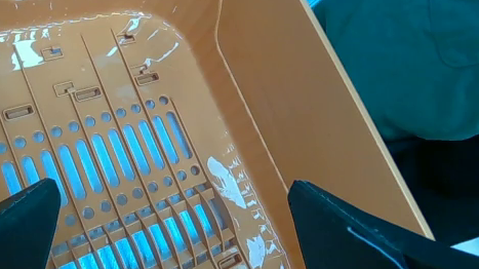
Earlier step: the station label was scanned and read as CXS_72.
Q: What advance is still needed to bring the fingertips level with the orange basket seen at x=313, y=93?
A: 15.1 centimeters
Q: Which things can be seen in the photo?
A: An orange-brown basket, dark gripper fingers, teal fabric
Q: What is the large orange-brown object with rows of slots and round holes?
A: It is an empty plastic basket or crate.
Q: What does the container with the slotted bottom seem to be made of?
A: Glossy plastic
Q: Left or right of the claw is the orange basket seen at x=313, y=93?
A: right
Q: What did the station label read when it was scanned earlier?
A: The station label read CXS_72.
